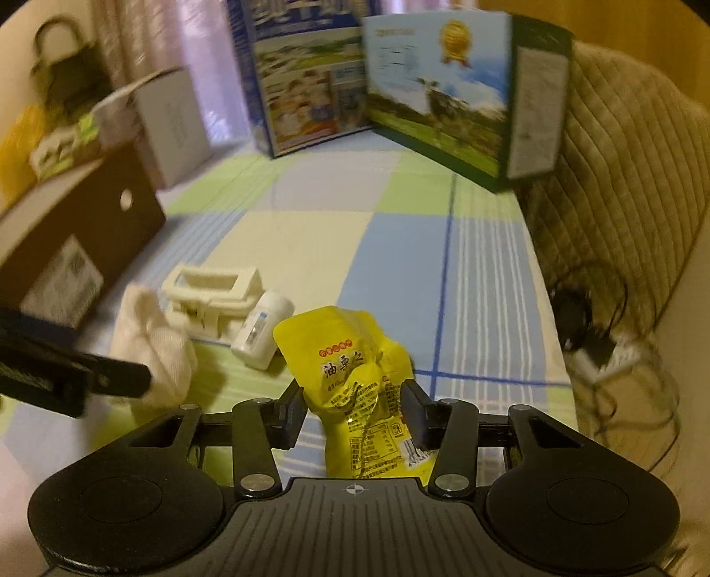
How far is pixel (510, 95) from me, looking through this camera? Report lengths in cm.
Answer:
The camera is 24.7cm from pixel (510, 95).
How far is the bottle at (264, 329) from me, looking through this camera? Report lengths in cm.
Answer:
The camera is 20.3cm from the bottle at (264, 329).
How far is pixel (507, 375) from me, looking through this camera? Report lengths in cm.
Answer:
The camera is 18.9cm from pixel (507, 375).
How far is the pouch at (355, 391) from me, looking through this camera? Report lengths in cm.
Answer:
The camera is 13.2cm from the pouch at (355, 391).
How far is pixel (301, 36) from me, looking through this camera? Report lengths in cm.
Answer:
The camera is 34.8cm from pixel (301, 36).
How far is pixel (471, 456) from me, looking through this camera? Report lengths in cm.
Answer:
The camera is 6.6cm from pixel (471, 456).
